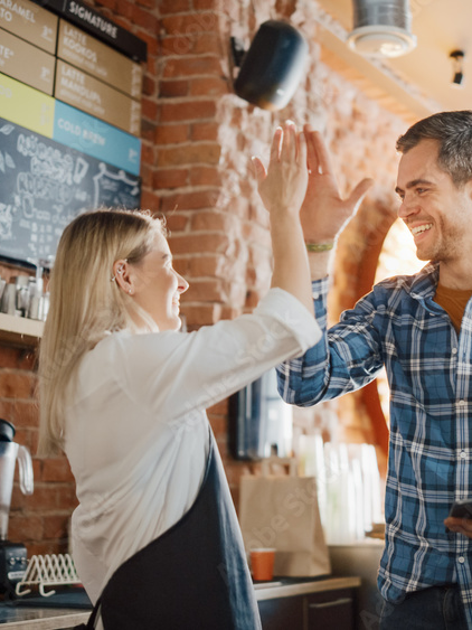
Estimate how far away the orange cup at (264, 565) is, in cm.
257.2
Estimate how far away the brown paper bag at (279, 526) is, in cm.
276.9
